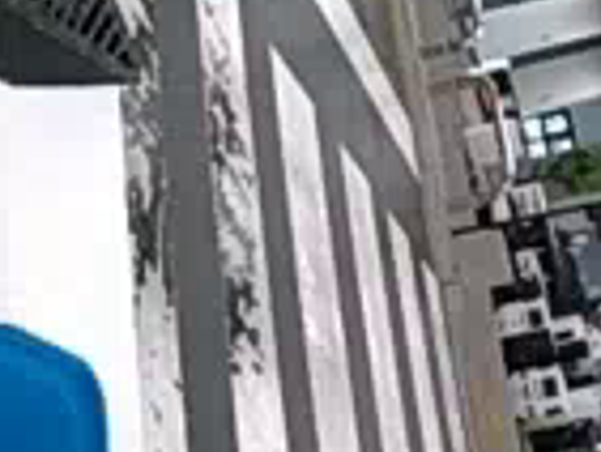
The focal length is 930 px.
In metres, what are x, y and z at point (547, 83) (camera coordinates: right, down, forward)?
(1.964, -1.138, 7.239)

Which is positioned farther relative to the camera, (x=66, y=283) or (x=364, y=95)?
(x=364, y=95)

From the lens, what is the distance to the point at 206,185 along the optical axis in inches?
119.50

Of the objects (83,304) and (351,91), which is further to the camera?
(351,91)

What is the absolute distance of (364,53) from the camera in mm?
6338

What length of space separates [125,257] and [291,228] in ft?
10.089

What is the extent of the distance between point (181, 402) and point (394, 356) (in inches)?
103.85

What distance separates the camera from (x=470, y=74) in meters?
7.366

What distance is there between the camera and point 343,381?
3.908 m

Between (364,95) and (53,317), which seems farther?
(364,95)

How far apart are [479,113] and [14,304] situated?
7.070 meters

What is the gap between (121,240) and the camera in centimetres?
70.8

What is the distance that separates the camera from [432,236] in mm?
7120

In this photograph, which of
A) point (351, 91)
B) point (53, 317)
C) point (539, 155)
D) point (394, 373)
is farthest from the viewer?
point (539, 155)

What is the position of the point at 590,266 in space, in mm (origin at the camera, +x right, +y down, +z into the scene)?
(2374, 323, 7333)

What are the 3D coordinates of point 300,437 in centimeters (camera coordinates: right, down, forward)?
(0.7, 74.1, 324.8)

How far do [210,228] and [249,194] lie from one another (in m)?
0.459

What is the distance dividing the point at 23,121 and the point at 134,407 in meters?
0.199

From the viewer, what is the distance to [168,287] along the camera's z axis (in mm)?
2579

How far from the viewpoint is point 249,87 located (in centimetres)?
371.5

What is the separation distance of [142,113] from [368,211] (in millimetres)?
2645

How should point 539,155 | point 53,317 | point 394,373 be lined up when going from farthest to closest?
point 539,155 > point 394,373 > point 53,317

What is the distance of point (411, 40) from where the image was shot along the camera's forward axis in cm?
723.3
